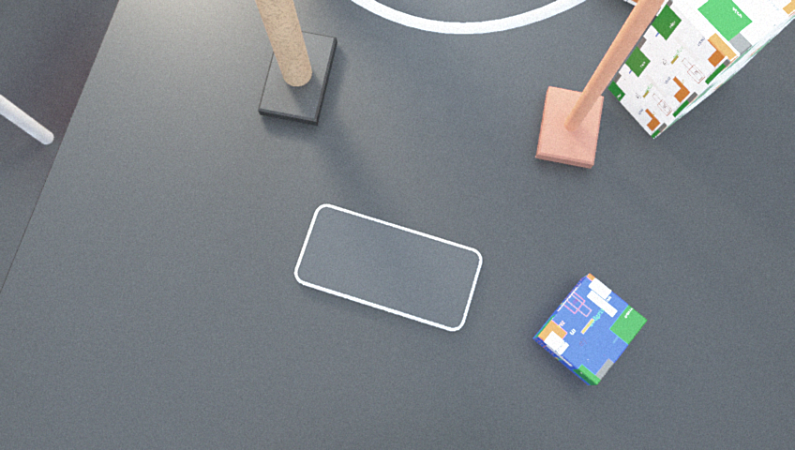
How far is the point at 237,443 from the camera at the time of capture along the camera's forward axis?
2.063ft

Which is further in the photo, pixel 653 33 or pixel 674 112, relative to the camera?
pixel 674 112

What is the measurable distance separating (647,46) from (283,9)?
0.30m

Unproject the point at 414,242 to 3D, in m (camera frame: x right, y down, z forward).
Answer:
(0.016, 0.016, 0.660)

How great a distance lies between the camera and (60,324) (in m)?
0.65

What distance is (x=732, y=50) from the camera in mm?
531

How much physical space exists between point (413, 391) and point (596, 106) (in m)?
0.31

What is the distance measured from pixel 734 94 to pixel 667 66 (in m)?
0.14

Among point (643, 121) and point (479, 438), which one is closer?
point (479, 438)

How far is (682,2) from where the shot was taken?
0.54m

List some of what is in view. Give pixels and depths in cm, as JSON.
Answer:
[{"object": "box", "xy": [590, 330], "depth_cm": 62.1}]

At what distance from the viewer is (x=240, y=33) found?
2.344 ft

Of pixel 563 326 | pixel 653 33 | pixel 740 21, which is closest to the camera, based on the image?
pixel 740 21

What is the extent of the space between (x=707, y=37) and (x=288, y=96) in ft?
1.18

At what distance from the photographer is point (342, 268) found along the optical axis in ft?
2.15

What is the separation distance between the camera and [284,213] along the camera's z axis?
0.67 metres

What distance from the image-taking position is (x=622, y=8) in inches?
28.33

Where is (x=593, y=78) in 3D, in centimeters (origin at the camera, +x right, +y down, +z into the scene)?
(15.4, -11.5, 57.5)
